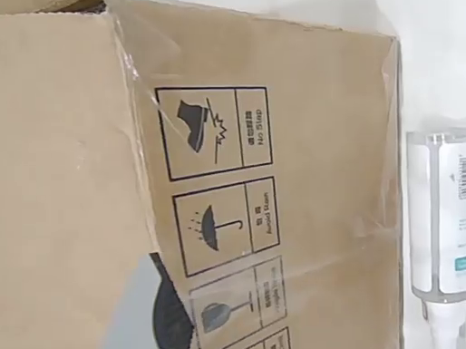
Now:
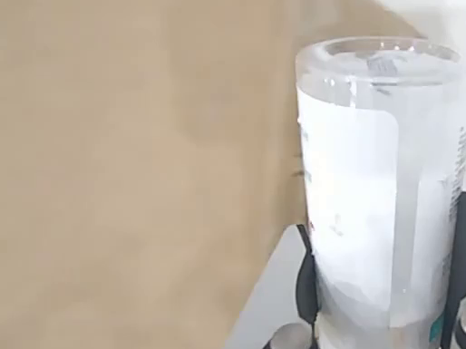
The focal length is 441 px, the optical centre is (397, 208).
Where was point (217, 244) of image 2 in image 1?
[121, 265]
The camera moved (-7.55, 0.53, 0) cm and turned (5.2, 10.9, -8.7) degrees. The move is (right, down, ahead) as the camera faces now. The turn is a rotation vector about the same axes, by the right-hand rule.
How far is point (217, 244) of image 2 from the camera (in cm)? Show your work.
Same point in image 1: (121, 265)
Lens distortion: small
Corrected for the turn = (121, 265) rotated by (-5.2, -10.9, 8.7) degrees = (-28, 262)
Shift in x = -28 - 217 = -245 px
Pixels from centre = -28 - 397 = -425 px
Depth = (focal length * move right - pixels from centre * move ahead) / shift = (441 * (-7.55) - (-425) * 0) / (-245) = (-3329.55 - 0) / (-245) = -3329.55 / (-245) = 13.6 cm
